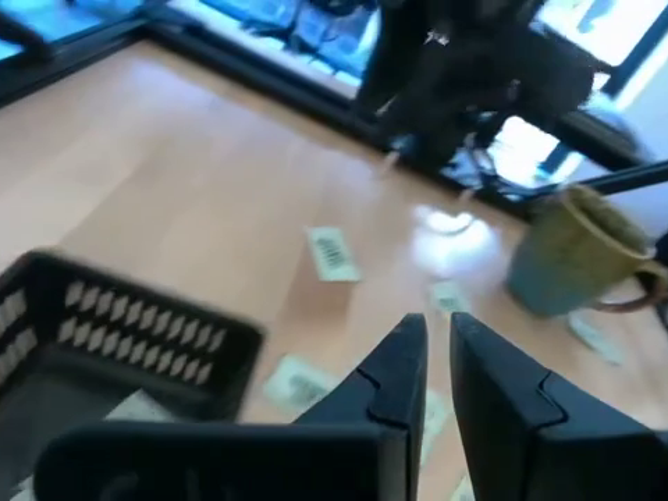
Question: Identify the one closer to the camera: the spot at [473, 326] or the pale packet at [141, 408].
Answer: Between the spot at [473, 326] and the pale packet at [141, 408], the lens is nearest to the spot at [473, 326].

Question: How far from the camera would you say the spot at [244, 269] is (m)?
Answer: The distance between the lens and the spot at [244, 269] is 0.333 meters.

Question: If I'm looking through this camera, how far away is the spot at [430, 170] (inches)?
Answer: The spot at [430, 170] is at a depth of 21.7 inches.

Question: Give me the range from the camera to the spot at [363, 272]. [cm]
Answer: Relative to the camera, the spot at [363, 272] sits at a depth of 38.2 centimeters.

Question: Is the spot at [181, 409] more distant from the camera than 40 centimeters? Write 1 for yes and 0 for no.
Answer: 0

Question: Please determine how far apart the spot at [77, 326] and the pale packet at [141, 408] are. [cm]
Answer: The distance of the spot at [77, 326] from the pale packet at [141, 408] is about 5.1 centimeters.

